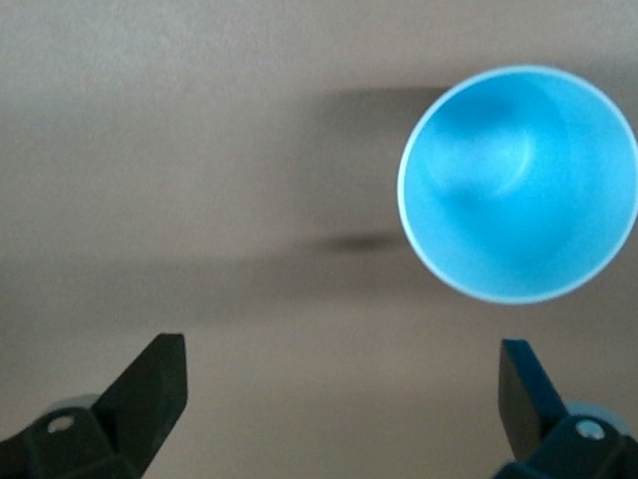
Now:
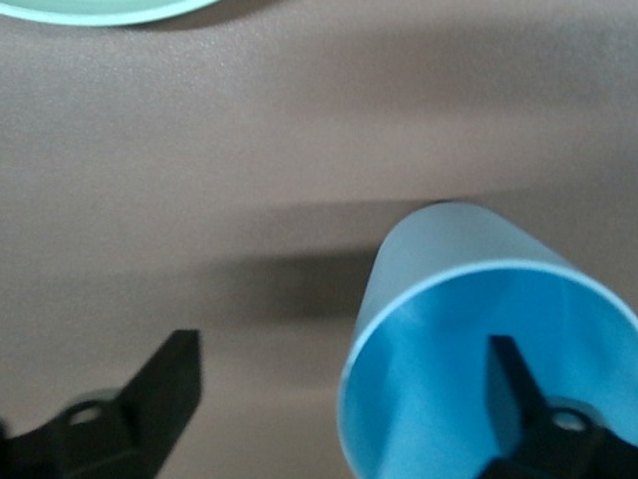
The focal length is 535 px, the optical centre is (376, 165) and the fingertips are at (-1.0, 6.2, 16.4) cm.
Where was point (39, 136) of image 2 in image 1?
[150, 23]
